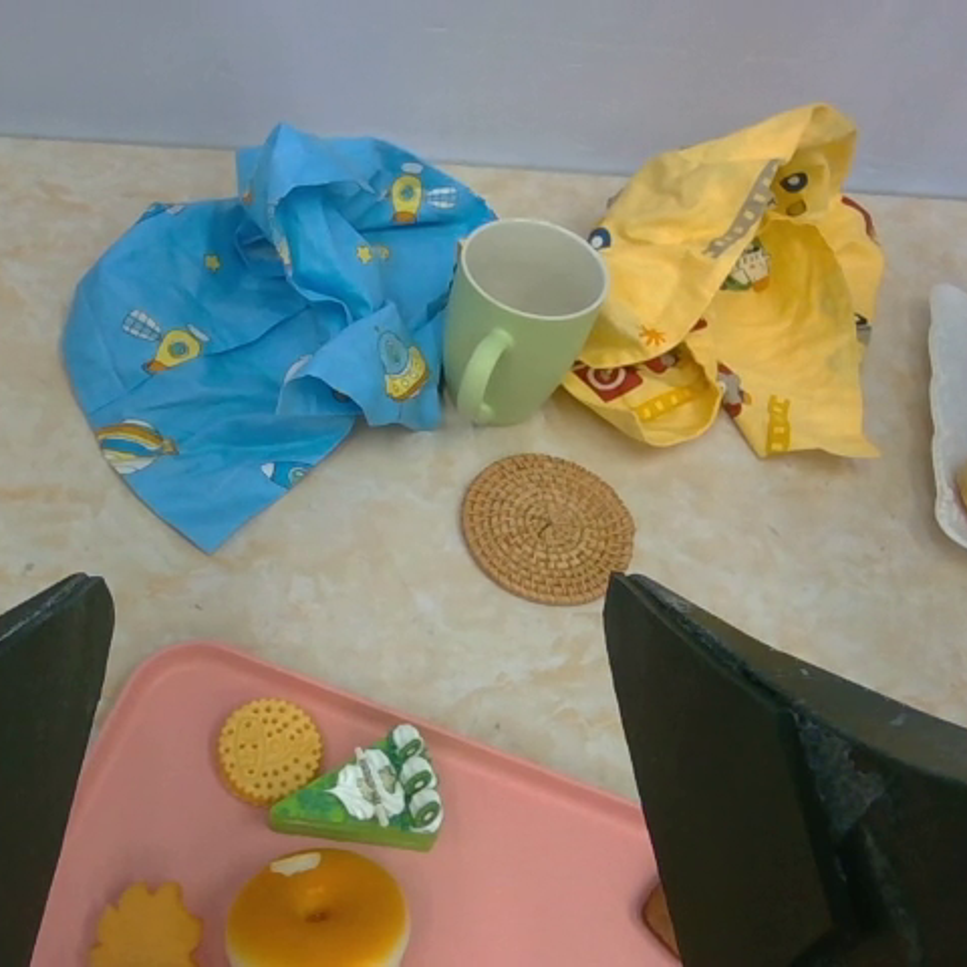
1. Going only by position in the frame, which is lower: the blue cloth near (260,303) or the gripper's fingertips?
The gripper's fingertips.
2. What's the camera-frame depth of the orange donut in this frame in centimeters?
32.8 cm.
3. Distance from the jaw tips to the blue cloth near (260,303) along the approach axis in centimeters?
35.7 cm.
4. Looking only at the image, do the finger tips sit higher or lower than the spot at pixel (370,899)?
Higher.
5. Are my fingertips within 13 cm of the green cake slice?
Nope.
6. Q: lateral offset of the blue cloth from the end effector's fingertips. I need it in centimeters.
Left 5.9 cm.
